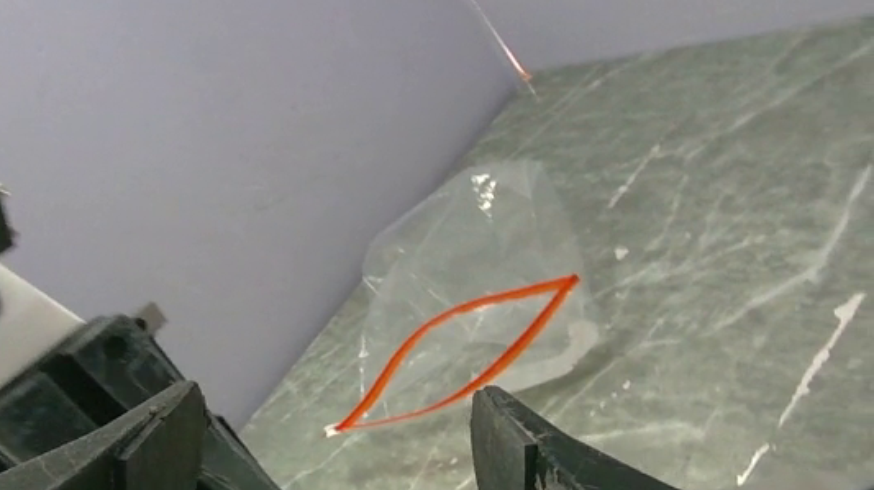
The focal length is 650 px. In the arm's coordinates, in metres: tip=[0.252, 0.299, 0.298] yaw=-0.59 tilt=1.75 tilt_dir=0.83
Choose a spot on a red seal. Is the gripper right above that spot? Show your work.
Red seal: pixel (456, 348)
Spot straight below the gripper: below the image
Offset right in the image ≈ -0.091 m
Offset up in the image ≈ 0.323 m
Image right, in the arm's axes = (cos(yaw), sin(yaw)) = (cos(-0.59), sin(-0.59)) = (0.831, -0.556)
Image up, in the arm's axes = (-sin(yaw), cos(yaw)) = (0.556, 0.831)
Move = offset right * image right + offset up * image up = -0.091 * (0.831, -0.556) + 0.323 * (0.556, 0.831) = (0.104, 0.319) m
Goal = tip + move = (0.252, 0.299) + (0.104, 0.319) = (0.356, 0.618) m
Length of the move = sqrt(0.104^2 + 0.319^2) = 0.336 m
Lined up (within 0.02 m)? 0.336 >= 0.02, so no
